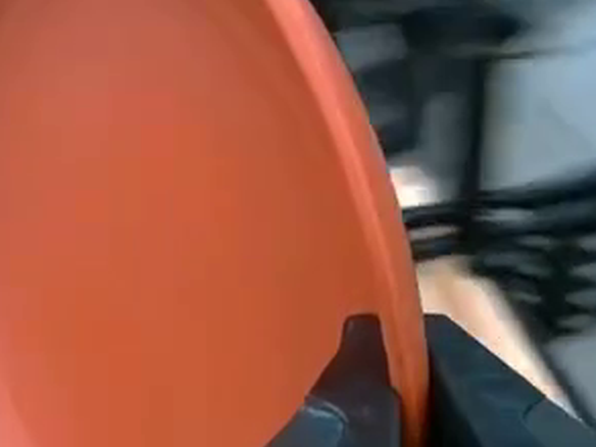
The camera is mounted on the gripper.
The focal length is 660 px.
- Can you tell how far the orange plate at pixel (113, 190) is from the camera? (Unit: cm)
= 16.0
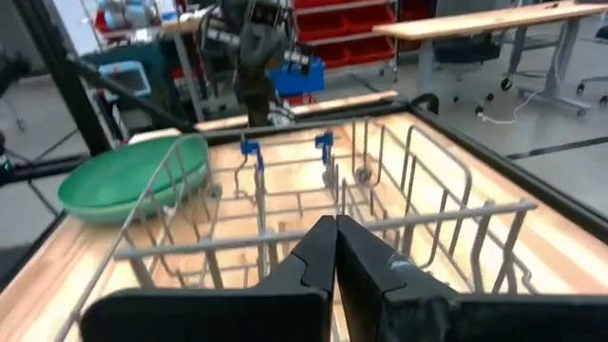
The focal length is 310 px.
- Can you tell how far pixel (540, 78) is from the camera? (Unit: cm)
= 299.7
